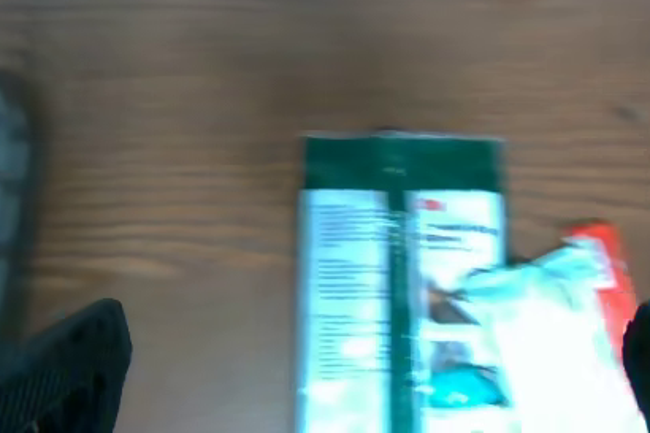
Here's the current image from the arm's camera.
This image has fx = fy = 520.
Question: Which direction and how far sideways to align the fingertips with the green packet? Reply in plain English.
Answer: Something like 2cm right.

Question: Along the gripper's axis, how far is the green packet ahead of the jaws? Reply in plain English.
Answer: 22cm along the approach axis.

